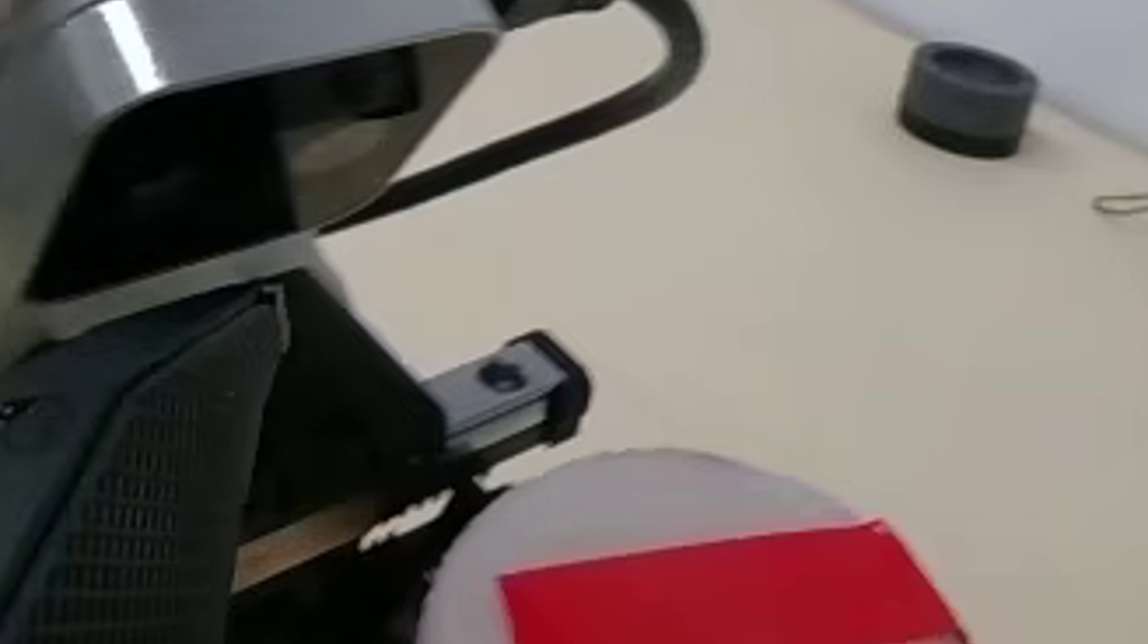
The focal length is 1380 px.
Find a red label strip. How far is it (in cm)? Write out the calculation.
Position in the image: (715, 607)
Opposite edges: (516, 642), (925, 580)
Size in pixels = √((925 - 516)² + (642 - 580)²) = 414 px
Actual size ≈ 3.4 cm
Distance = focal length · actual size / size in pixels = 1380 · 3.4 / 414 = 11.3 cm
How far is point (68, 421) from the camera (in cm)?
7.3
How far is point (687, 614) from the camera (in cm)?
11.1
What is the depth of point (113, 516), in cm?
7.2
